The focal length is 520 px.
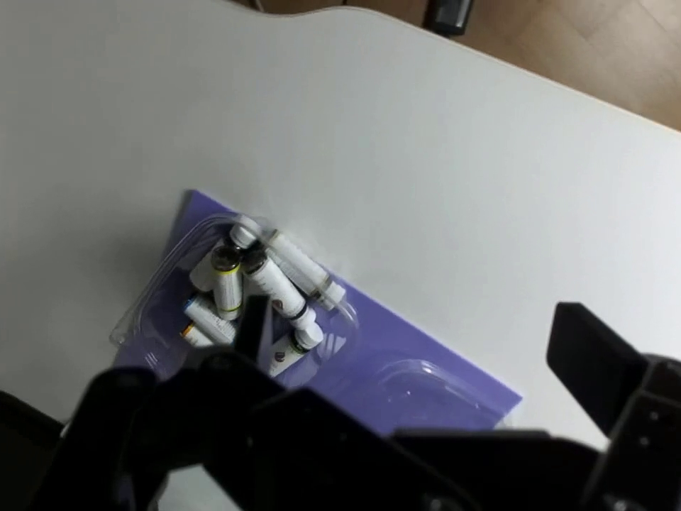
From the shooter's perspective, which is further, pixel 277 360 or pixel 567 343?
pixel 277 360

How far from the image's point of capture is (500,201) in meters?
0.387

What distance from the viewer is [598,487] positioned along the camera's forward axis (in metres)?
0.076

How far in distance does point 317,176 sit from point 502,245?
0.496 ft

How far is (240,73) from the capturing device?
38.9 centimetres

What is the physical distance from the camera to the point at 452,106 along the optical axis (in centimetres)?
36.8

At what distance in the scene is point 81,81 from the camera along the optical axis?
418 mm

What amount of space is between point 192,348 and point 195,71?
9.58 inches

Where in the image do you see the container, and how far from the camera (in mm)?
[142, 304], 494 mm

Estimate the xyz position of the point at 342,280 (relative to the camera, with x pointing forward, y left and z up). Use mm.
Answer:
(440, -2, -21)

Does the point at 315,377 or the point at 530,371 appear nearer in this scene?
the point at 530,371

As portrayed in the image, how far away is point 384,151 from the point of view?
39.0 cm

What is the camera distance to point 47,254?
1.629 feet

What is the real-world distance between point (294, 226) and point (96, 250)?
20.1 centimetres

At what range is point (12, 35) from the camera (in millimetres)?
415

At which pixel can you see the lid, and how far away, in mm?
(419, 389), 465 mm

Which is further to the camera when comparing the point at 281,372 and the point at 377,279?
the point at 281,372

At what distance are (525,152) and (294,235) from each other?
18.7 cm

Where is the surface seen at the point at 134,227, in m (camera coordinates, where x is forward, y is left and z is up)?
(0.463, 0.187, 0.025)
